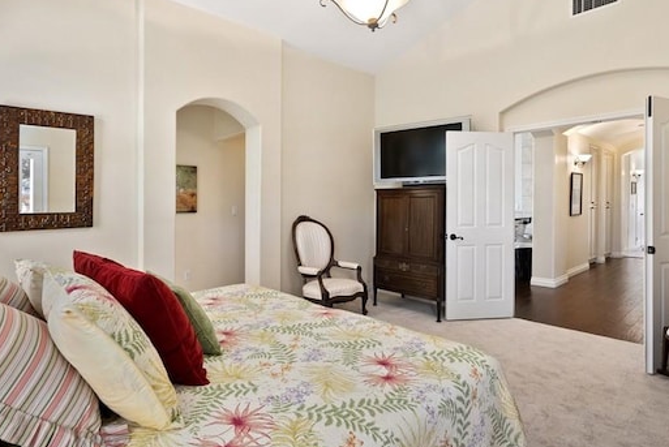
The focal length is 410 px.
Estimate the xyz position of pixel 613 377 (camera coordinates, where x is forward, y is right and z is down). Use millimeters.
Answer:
(2938, 1964, 1085)

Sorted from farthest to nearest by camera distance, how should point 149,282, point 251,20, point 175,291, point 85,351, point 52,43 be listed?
point 251,20, point 52,43, point 175,291, point 149,282, point 85,351

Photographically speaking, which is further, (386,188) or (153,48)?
(386,188)

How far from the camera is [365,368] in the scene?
144cm

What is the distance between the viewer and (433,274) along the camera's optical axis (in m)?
4.45

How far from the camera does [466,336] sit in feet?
12.5

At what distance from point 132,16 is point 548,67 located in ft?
12.8

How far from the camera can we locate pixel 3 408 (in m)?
0.79

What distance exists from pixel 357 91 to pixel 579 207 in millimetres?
4770

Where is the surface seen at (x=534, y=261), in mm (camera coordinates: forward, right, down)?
(6543, 3144, 597)

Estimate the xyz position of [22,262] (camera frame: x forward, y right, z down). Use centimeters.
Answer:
(152, -119, 15)

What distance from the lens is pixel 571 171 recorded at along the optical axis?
706 centimetres

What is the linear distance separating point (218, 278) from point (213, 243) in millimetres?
484

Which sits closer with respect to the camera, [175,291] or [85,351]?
[85,351]

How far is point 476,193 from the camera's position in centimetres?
438

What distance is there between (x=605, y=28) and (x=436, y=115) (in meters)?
1.77

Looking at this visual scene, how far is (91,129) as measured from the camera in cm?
319

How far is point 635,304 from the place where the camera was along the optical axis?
503 centimetres

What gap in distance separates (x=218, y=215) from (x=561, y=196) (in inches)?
207

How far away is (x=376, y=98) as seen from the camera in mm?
5548

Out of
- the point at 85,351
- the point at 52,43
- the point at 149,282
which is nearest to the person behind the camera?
the point at 85,351

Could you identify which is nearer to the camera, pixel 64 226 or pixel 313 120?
pixel 64 226

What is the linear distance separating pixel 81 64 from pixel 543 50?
423cm
